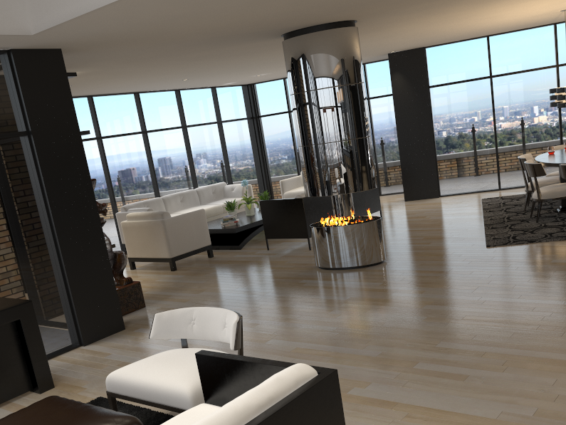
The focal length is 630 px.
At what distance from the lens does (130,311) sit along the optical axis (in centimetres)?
697

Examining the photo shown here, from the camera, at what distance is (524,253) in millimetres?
6841

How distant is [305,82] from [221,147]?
6.28m

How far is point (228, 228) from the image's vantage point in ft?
32.1

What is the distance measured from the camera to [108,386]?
12.6ft

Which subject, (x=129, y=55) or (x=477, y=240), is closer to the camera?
(x=129, y=55)

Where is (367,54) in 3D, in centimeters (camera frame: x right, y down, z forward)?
(149, -276, 1134)

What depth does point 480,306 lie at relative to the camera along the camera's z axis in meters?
5.29

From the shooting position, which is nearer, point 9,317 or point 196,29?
point 9,317

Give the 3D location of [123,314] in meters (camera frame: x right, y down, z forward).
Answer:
(-1.76, 1.12, 6.90)

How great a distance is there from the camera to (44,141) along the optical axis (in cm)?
581

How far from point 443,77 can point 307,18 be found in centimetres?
587

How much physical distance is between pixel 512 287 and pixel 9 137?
4693mm

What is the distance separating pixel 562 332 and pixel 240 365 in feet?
8.99

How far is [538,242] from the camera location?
7.21 meters

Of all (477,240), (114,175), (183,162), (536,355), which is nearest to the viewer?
(536,355)

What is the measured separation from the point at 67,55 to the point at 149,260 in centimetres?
360

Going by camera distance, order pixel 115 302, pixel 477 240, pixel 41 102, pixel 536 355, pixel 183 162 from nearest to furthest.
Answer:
1. pixel 536 355
2. pixel 41 102
3. pixel 115 302
4. pixel 477 240
5. pixel 183 162

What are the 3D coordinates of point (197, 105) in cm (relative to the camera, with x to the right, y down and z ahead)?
(-169, -210, 1281)

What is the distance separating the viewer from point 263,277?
7645mm

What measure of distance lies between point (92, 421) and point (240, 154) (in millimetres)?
10868

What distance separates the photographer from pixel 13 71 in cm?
568
